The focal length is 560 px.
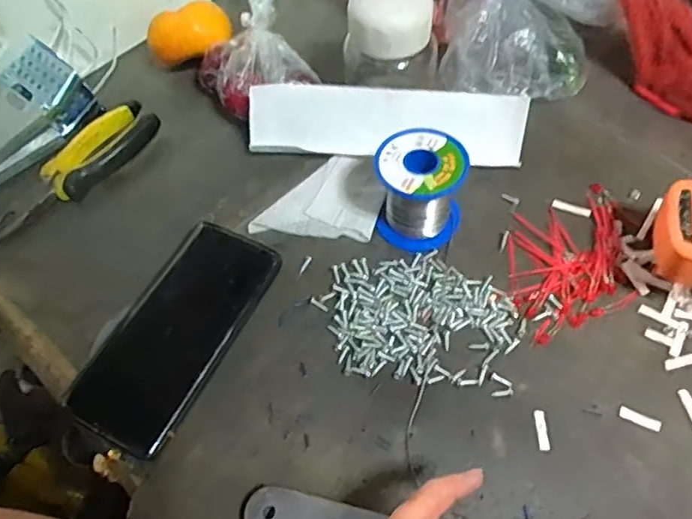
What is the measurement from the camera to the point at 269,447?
357mm

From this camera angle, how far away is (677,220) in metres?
0.359

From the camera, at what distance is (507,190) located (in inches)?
17.65

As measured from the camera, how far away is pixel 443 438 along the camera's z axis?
0.353 meters

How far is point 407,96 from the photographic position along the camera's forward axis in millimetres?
453

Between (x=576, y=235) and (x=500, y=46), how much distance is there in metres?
0.185

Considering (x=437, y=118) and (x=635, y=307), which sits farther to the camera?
(x=437, y=118)

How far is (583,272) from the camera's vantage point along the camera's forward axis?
40.6 cm

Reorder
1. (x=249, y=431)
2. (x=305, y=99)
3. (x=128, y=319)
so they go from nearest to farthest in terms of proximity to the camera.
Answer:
(x=249, y=431) < (x=128, y=319) < (x=305, y=99)

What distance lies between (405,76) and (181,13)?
205 millimetres

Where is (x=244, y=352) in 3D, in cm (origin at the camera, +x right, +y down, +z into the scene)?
(-6.9, 6.3, 38.6)

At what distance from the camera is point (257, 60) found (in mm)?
469

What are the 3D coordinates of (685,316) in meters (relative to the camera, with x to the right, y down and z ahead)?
(0.233, 0.039, 0.389)

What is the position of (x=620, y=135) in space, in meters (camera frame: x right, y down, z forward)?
(0.234, -0.106, 0.483)

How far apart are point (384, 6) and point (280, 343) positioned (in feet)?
0.839

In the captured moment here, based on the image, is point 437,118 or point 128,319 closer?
point 128,319

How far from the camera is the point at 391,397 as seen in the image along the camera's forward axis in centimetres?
36.7

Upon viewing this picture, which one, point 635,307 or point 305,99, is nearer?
point 635,307

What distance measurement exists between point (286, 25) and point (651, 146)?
0.390 metres

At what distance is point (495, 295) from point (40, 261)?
0.349m

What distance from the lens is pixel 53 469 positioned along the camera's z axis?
993 mm

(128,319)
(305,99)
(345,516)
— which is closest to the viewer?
(345,516)

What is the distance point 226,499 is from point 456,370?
16.6cm
